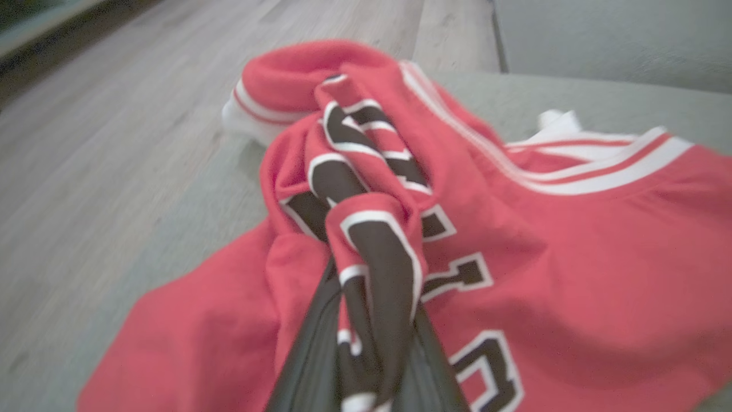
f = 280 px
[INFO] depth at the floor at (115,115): 0.833 metres.
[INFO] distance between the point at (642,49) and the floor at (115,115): 1.234 metres.
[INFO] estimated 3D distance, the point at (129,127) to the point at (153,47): 0.512 metres.
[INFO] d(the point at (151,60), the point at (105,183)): 0.617 metres.
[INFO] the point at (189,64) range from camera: 0.975 metres.
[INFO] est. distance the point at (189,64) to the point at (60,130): 0.450 metres.
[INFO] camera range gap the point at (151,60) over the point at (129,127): 0.210 metres.
